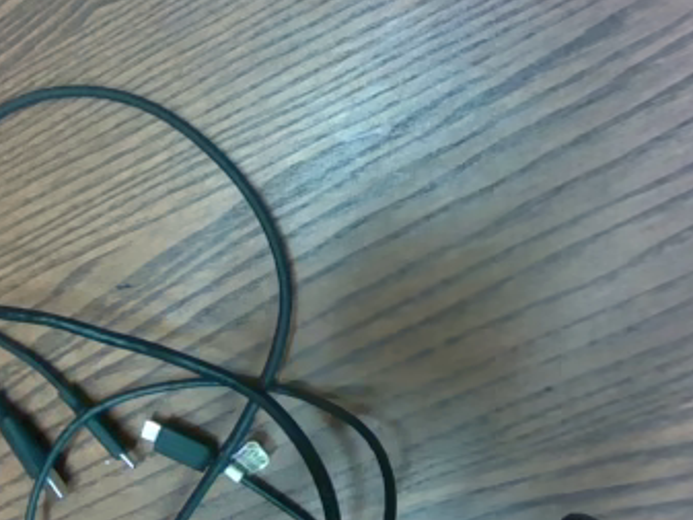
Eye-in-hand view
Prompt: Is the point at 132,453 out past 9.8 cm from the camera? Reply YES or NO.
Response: YES.

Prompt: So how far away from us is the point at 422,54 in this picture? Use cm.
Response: 22.6 cm.

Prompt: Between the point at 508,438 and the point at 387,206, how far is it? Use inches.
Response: 3.4 in.

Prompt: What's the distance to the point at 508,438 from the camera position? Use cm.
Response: 22.9 cm.

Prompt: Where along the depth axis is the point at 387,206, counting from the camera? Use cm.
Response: 22.9 cm.

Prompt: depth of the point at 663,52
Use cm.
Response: 22.1 cm.

